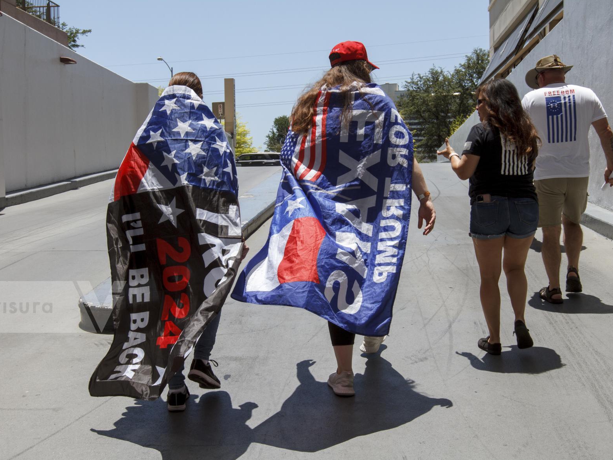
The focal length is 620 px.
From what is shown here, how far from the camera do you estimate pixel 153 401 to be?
355 cm

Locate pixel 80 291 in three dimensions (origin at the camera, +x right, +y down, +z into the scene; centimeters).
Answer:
(-215, 58, 595)

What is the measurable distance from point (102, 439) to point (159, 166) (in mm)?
1449

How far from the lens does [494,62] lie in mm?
29551

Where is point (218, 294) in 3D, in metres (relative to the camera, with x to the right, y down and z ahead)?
(-0.46, 0.34, 3.26)

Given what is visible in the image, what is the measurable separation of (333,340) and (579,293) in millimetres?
2816

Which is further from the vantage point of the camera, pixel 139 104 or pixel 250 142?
pixel 250 142

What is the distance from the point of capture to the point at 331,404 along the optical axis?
348 centimetres

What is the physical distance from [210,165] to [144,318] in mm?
911

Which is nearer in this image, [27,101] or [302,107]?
[302,107]

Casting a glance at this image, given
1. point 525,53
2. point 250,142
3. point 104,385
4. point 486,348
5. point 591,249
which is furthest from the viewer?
point 250,142

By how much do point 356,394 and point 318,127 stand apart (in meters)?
1.57

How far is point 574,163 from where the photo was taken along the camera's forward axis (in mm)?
5105

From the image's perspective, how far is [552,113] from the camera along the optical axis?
16.5ft

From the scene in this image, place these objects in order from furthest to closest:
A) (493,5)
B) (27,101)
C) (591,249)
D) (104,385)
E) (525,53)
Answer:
(493,5) > (525,53) > (27,101) > (591,249) > (104,385)

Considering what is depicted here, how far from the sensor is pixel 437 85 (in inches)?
2457

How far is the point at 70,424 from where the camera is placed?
10.7 feet

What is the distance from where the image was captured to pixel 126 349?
10.9 feet

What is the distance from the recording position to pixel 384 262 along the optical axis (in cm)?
345

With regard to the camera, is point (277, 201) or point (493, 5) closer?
point (277, 201)

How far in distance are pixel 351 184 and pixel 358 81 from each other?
0.64 metres

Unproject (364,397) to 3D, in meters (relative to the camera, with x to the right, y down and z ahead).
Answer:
(0.33, 0.96, 3.56)

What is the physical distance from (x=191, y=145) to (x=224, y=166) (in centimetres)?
22
